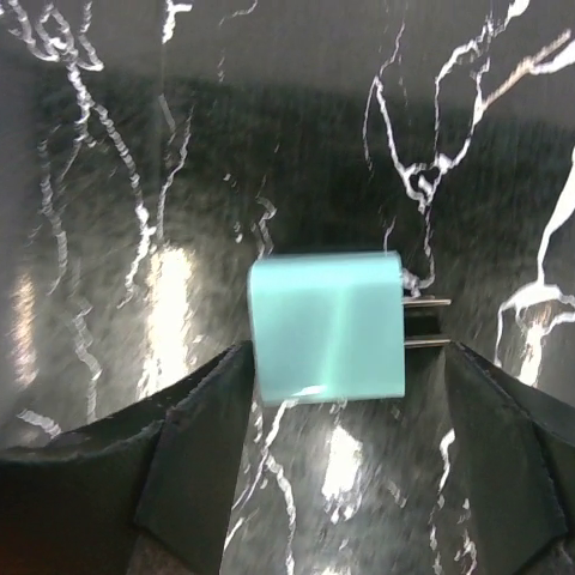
- Am I, at my fingertips, closer than 0.01 m to the teal pronged cube?
= No
